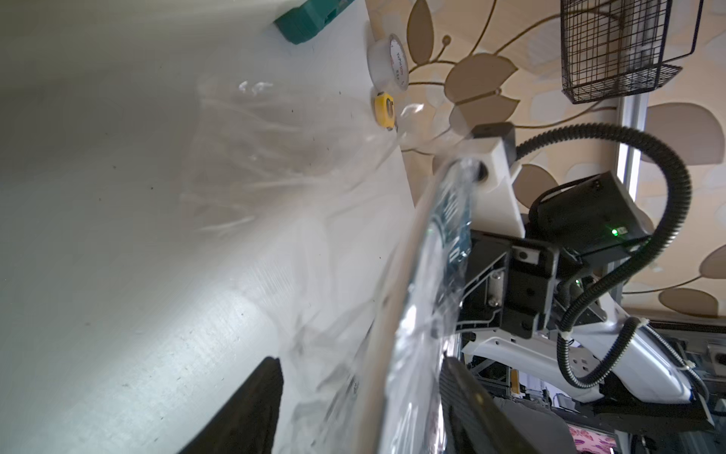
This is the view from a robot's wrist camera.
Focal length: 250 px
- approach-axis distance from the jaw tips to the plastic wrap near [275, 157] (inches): 9.0
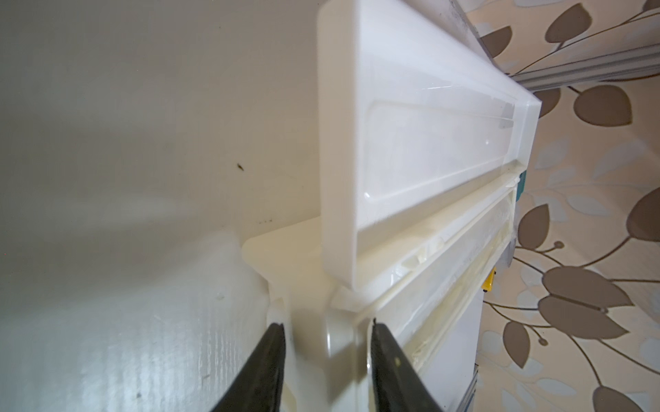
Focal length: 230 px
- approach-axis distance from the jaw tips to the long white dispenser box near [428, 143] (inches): 1.7
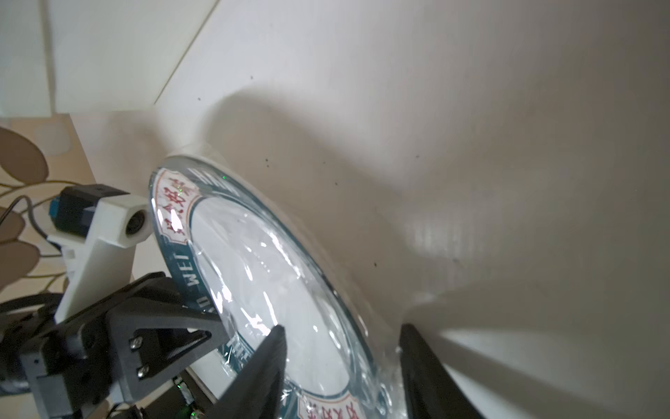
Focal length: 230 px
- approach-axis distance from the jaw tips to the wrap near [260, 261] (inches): 1.4
